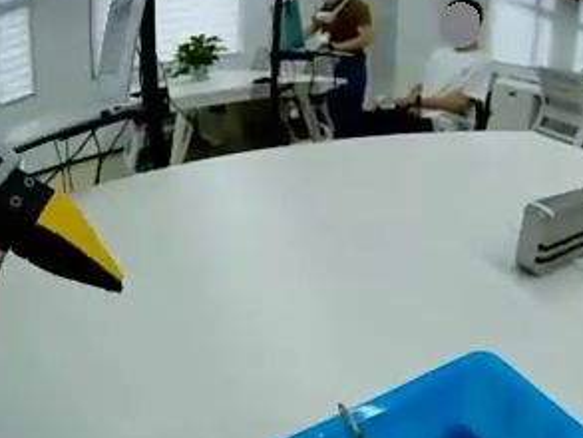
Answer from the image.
How far into the scene is point (283, 231), counting from the camera? Tell me briefly.
Roughly 43.8 cm.
What is the depth separation between point (502, 102) and point (522, 8), the farther of the two? Tell me briefly.
Approximately 130.4 cm.
camera to point (478, 251) distance pls
Answer in a sentence.
Its depth is about 38.1 cm.
Which one is more in the foreground, point (267, 431) or point (381, 138)? Tell me briefly.
Point (267, 431).
Estimate the true distance between point (522, 8) and point (502, 102). Tell me briefly.
About 239.4 cm, straight-line.
Find the depth of point (287, 136). Answer in a sentence.
That's 217.9 cm.
How far from point (287, 136) is point (381, 138)? Tell me briefly.
Just about 141.5 cm.
what's the real distance point (267, 431) to point (478, 251)
Tell me briefly.
27.5 cm
